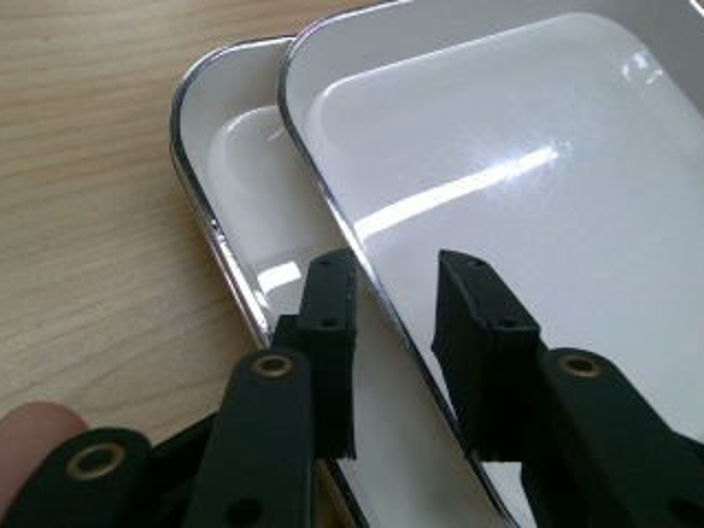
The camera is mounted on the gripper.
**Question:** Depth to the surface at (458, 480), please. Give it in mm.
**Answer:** 105 mm.

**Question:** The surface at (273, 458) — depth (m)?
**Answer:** Depth: 0.05 m.

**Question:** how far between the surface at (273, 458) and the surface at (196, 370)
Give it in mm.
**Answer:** That's roughly 66 mm.

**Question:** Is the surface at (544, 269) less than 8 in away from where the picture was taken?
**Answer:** Yes.

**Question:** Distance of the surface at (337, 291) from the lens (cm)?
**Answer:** The camera is 8 cm from the surface at (337, 291).

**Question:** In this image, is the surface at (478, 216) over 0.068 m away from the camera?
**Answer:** Yes.

